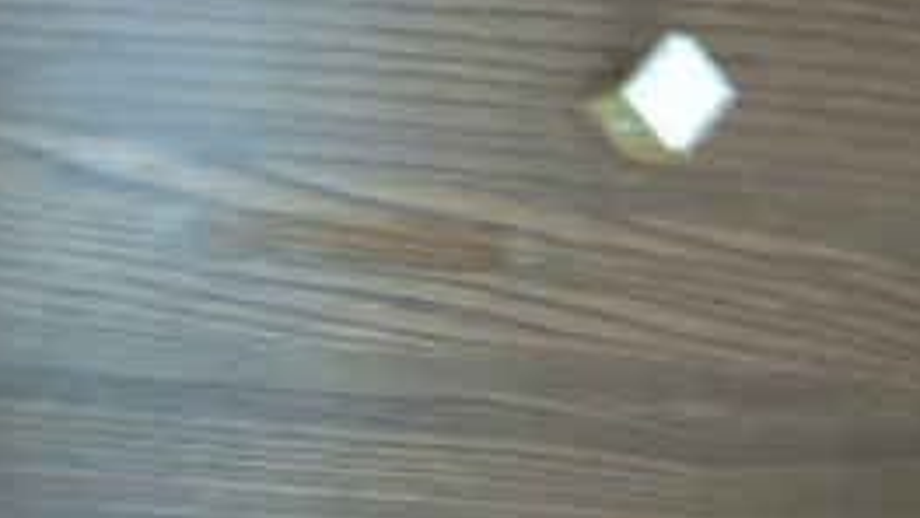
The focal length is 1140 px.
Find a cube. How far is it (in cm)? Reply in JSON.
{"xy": [669, 103], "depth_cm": 38.7}
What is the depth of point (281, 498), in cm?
37.8
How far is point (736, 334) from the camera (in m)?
0.439
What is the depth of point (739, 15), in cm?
43.0
